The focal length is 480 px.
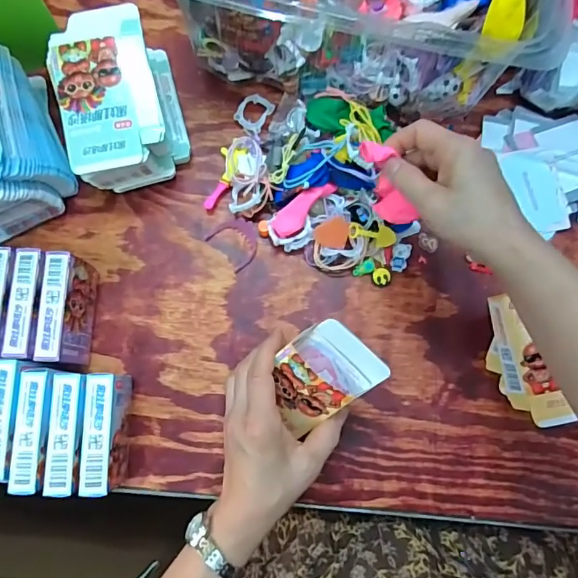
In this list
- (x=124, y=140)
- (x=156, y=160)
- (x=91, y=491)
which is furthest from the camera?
(x=156, y=160)

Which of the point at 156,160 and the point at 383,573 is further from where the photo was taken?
the point at 156,160

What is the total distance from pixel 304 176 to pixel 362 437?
0.822 feet

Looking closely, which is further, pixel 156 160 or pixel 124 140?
pixel 156 160

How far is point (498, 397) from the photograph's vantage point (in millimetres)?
448

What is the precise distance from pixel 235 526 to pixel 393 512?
162 millimetres

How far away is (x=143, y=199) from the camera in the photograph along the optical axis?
48.6 cm

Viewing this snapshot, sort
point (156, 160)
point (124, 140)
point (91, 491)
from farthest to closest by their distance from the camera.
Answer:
1. point (156, 160)
2. point (124, 140)
3. point (91, 491)

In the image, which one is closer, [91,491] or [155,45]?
[91,491]

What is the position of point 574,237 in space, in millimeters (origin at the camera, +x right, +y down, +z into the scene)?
(296, -54, 493)

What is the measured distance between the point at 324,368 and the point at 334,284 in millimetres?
117

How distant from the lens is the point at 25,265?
15.76 inches

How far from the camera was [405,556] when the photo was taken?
0.404 meters

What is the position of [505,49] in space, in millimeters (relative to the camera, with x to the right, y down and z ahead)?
(184, -203, 404)

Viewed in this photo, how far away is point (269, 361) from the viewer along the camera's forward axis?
0.369 metres

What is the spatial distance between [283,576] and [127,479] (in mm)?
164

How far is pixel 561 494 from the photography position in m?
0.433

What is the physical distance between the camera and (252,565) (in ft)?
1.463

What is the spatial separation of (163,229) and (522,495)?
42.1cm

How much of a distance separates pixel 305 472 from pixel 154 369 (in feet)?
0.588

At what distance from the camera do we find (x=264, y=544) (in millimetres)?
451

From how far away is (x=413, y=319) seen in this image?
461 millimetres

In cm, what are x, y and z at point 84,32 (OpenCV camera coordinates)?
(-18.7, -23.4, 43.4)
